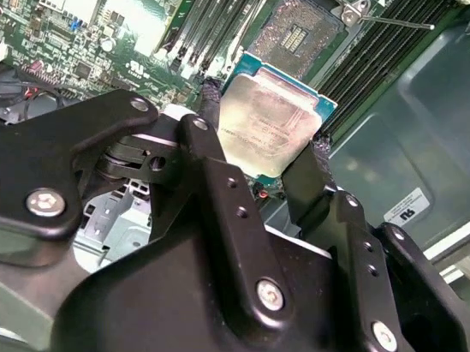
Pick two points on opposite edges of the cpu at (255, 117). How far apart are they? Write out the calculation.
Actual span ≈ 4.1 cm
Edges: (221, 98), (304, 145)
Apparent span = √((304 − 221)² + (145 − 98)²) = 95 px
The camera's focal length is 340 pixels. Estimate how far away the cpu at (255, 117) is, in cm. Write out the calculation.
Depth = focal length × actual span / apparent span = 340 × 4.1 / 95 = 14.7 cm
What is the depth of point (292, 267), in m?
0.08
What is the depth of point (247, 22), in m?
0.25
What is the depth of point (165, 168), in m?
0.10
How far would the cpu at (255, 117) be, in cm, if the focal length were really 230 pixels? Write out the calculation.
Depth = focal length × actual span / apparent span = 230 × 4.1 / 95 = 9.9 cm
